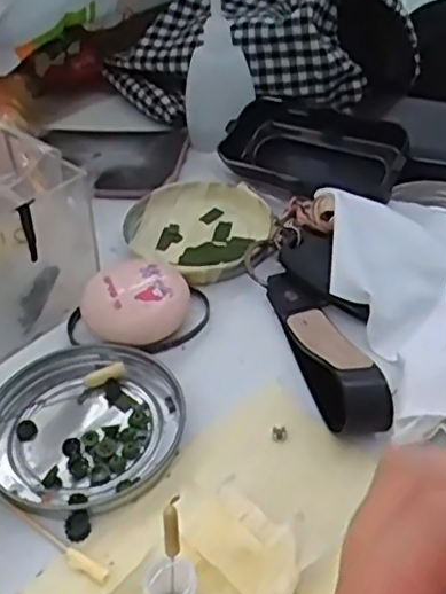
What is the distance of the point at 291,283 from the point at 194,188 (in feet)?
0.326

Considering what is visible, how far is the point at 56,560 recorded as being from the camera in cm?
26.1

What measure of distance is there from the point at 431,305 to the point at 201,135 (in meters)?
0.191

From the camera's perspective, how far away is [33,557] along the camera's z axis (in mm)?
262

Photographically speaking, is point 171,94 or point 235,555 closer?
point 235,555

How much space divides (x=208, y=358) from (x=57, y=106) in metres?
0.263

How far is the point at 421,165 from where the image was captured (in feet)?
1.336

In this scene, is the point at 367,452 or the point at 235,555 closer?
the point at 235,555

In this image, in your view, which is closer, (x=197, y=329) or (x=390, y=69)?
(x=197, y=329)

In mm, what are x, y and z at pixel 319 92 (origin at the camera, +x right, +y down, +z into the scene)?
(61, -131, 448)

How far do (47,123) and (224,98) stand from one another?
0.423 feet

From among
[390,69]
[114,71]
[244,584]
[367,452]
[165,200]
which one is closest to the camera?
[244,584]

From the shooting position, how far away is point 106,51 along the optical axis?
0.514 meters

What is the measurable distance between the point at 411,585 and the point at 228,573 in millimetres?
88

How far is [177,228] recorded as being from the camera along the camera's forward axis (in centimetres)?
39.8

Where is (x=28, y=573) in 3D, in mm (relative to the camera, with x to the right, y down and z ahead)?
(-67, 95, 259)

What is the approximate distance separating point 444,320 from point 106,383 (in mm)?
158

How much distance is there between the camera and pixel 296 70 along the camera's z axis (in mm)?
439

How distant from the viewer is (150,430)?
30.0cm

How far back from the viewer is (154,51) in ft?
1.576

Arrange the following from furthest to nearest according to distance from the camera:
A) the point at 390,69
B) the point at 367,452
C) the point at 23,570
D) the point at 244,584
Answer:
the point at 390,69 → the point at 367,452 → the point at 23,570 → the point at 244,584

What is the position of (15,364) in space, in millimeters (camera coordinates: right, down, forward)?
(-93, 30, 332)

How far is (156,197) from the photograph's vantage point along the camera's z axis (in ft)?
1.348
